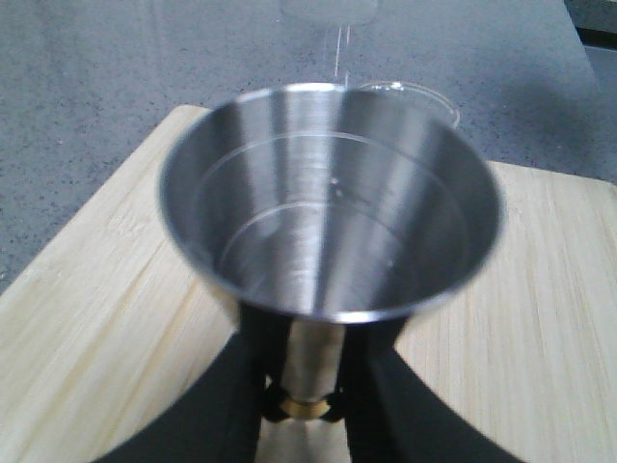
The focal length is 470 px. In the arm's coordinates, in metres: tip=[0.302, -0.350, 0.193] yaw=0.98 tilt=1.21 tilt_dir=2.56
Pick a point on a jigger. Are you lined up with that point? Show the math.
Jigger: at (333, 212)
Spot straight below the gripper: (307, 347)
Gap right in the image ~ 0.004 m
Gap up in the image ~ 0.005 m
Image right, in the arm's axes = (cos(yaw), sin(yaw)) = (cos(0.98), sin(0.98)) = (0.557, 0.830)
Image up, in the arm's axes = (-sin(yaw), cos(yaw)) = (-0.830, 0.557)
Move = gap right * image right + gap up * image up = 0.004 * (0.557, 0.830) + 0.005 * (-0.830, 0.557) = (-0.002, 0.006) m
Target = tip + move = (0.302, -0.350) + (-0.002, 0.006) = (0.300, -0.344) m
Distance to move = sqrt((-0.002)**2 + 0.006**2) = 0.006 m
Lined up (within 0.02 m)? 0.006 < 0.02, so yes
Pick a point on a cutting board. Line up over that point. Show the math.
Cutting board: at (110, 325)
Spot straight below the gripper: (307, 347)
Gap right in the image ~ -0.076 m
Gap up in the image ~ 0.044 m
Image right, in the arm's axes = (cos(yaw), sin(yaw)) = (cos(0.98), sin(0.98)) = (0.557, 0.830)
Image up, in the arm's axes = (-sin(yaw), cos(yaw)) = (-0.830, 0.557)
Move = gap right * image right + gap up * image up = -0.076 * (0.557, 0.830) + 0.044 * (-0.830, 0.557) = (-0.079, -0.039) m
Target = tip + move = (0.302, -0.350) + (-0.079, -0.039) = (0.223, -0.389) m
Distance to move = sqrt((-0.079)**2 + (-0.039)**2) = 0.088 m
Already lined up (within 0.02 m)? 0.088 >= 0.02, so no
